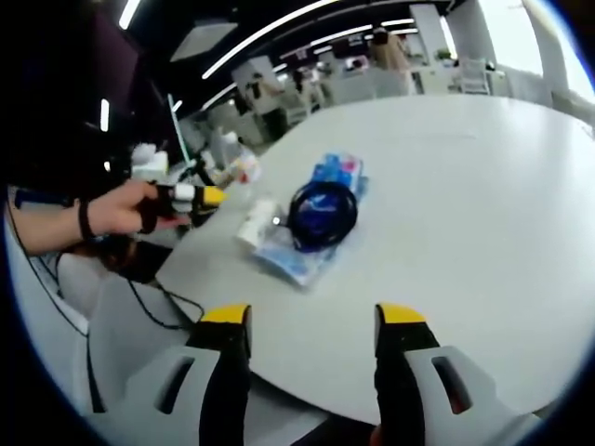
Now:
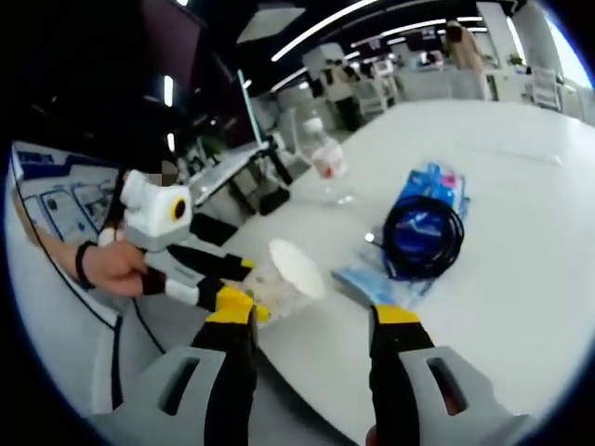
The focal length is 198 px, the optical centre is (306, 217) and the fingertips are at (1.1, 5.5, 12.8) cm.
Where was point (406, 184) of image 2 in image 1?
[312, 176]
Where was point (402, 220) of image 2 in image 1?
[303, 203]
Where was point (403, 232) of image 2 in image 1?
[304, 212]
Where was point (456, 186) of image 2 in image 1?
[355, 169]
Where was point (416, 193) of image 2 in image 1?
[317, 180]
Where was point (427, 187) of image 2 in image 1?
[328, 174]
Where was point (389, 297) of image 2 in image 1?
[300, 268]
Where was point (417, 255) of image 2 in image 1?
[318, 229]
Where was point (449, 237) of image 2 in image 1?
[345, 211]
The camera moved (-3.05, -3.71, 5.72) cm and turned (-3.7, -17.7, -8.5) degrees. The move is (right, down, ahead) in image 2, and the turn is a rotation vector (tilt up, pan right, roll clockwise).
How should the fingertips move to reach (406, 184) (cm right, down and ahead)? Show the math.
Same point in image 1: (312, 176)
Lens distortion: too large to triangulate
Depth ≈ 30.9 cm
Right of the camera ≈ 17.4 cm
Down from the camera ≈ -5.8 cm
From the fingertips = (right, down, depth) − fingertips = (17.4, -5.8, 30.9) − (1.1, 5.5, 12.8) = (16.3, -11.3, 18.1) cm
Between the fingers? no
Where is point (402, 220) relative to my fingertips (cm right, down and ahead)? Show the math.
Same point in image 1: (303, 203)
Lens distortion: too large to triangulate
Depth ≈ 22.9 cm
Right of the camera ≈ 12.0 cm
Down from the camera ≈ 0.3 cm
From the fingertips = (right, down, depth) − fingertips = (12.0, 0.3, 22.9) − (1.1, 5.5, 12.8) = (10.9, -5.2, 10.1) cm
Between the fingers? no
